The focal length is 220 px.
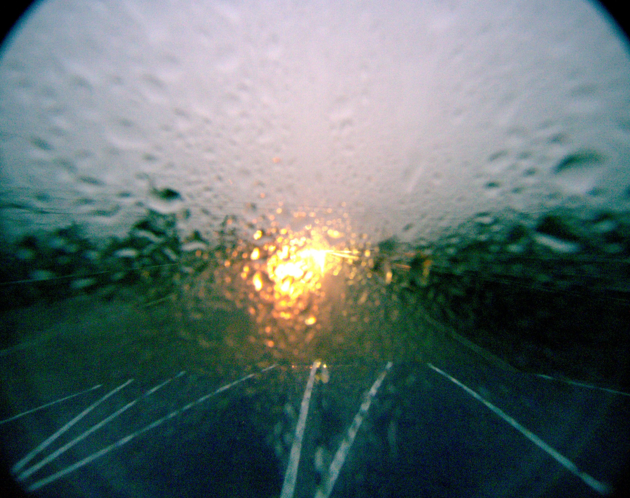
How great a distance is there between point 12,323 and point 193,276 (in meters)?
9.03

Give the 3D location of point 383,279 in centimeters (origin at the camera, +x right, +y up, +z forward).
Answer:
(335, -140, 1103)

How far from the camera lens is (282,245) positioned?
69686 millimetres

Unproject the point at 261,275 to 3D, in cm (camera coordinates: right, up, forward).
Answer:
(-359, -157, 1444)

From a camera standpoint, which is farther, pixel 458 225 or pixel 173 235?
pixel 458 225

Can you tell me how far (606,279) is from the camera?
2996 millimetres

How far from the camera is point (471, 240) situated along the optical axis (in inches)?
1178

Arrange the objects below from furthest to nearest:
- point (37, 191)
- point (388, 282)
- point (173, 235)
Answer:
point (37, 191) → point (173, 235) → point (388, 282)

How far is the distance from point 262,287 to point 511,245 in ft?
102

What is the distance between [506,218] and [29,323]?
1504 inches

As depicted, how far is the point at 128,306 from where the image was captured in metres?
6.95

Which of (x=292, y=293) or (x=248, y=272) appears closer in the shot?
(x=292, y=293)

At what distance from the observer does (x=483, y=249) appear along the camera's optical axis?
91.0 ft

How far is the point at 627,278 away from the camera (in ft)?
9.19

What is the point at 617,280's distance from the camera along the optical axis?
2879mm

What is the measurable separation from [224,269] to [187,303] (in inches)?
516

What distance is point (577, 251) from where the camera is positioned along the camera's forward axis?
1747 cm

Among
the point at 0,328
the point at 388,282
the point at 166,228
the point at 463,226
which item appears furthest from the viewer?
the point at 463,226

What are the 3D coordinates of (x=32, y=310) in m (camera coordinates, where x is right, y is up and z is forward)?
(-8.77, -1.83, 6.84)

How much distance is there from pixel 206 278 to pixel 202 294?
5.27 m

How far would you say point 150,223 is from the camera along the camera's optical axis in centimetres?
1739

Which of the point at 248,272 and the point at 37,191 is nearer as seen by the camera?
the point at 248,272

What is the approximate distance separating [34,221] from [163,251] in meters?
28.0
